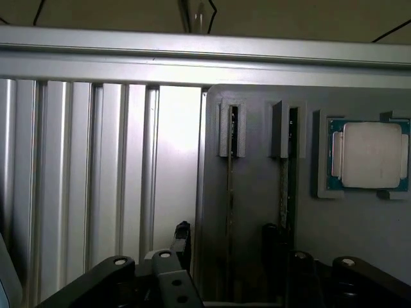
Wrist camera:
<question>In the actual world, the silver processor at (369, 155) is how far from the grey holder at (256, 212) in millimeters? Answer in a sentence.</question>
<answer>The distance from the silver processor at (369, 155) to the grey holder at (256, 212) is 80 millimeters.</answer>
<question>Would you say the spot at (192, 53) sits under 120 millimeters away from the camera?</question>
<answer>no</answer>
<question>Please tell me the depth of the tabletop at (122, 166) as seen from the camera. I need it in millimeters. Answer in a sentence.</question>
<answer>The estimated depth of the tabletop at (122, 166) from the camera is 180 millimeters.</answer>
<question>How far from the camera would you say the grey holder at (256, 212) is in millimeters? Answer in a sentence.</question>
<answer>Seen from the camera, the grey holder at (256, 212) lies at a depth of 172 millimeters.</answer>
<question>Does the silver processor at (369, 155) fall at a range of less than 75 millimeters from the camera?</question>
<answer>no</answer>
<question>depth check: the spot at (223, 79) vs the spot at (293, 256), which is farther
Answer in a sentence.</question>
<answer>Given the spot at (223, 79) and the spot at (293, 256), the farther one from the lens is the spot at (223, 79).</answer>
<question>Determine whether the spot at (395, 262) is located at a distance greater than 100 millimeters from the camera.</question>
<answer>yes</answer>
